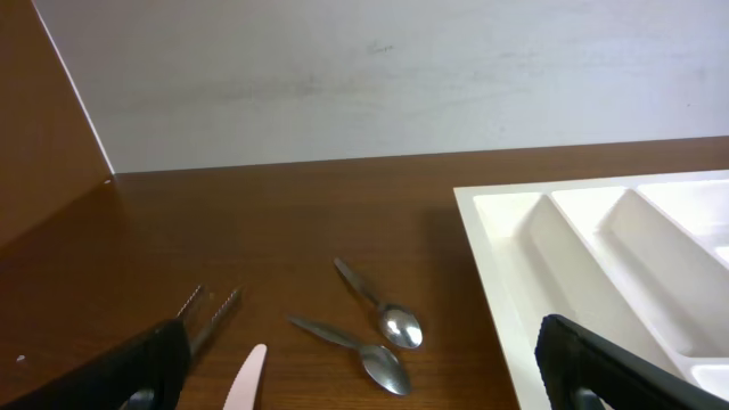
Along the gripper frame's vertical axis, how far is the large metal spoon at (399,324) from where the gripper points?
down: 14.3 cm

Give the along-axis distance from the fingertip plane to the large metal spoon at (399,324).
around 15.4 cm

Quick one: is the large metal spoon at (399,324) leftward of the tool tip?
no

